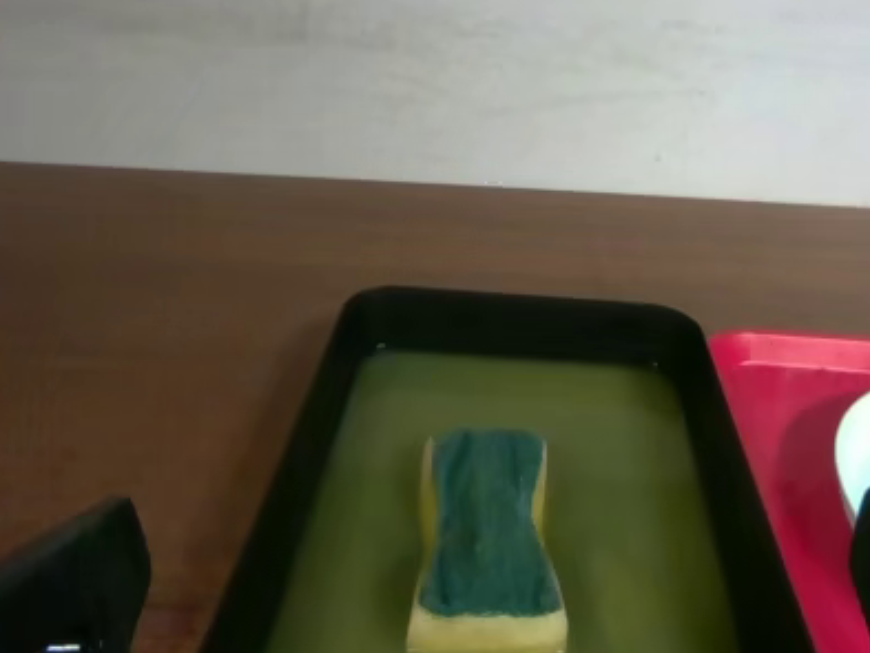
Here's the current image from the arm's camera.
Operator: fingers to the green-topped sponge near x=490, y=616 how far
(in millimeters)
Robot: roughly 164 mm
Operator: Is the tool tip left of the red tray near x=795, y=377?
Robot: yes
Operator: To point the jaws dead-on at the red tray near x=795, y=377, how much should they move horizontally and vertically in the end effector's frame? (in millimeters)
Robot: right 166 mm, then down 158 mm
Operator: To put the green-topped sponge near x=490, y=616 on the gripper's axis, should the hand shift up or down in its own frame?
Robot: down
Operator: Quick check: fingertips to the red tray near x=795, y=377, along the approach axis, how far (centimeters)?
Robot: roughly 27.1 cm
